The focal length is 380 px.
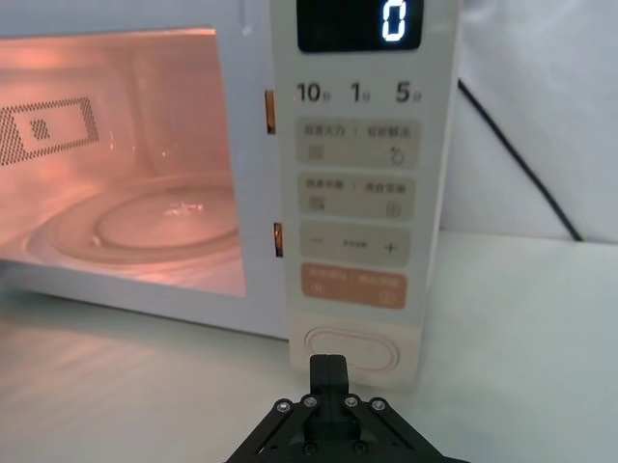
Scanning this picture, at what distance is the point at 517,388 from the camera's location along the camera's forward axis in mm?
258

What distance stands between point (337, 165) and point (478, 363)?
0.19 m

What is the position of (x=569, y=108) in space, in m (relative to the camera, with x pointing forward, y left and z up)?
(0.397, -0.270, 0.136)

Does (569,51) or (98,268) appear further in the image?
(569,51)

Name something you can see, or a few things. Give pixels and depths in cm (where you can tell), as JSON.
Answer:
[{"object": "display", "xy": [359, 22], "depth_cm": 15.9}, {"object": "orange-red key", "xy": [353, 285], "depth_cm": 21.5}, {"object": "black cable", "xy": [516, 159]}, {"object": "wide cream button", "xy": [353, 349], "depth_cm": 23.5}]

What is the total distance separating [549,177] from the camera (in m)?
0.44

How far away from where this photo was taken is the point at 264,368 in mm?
278

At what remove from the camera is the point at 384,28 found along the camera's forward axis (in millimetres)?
157

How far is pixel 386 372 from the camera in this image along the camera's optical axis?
0.24 m

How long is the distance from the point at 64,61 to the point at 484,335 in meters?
0.53

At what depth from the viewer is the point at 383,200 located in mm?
189

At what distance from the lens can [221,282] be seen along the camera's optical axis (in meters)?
0.29

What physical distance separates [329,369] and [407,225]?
0.08 meters

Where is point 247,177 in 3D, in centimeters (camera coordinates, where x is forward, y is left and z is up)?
(20.8, 3.5, 3.3)

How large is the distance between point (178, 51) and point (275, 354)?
1.381 feet

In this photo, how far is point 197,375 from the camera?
0.904ft

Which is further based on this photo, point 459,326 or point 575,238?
point 575,238

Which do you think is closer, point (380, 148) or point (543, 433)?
point (380, 148)
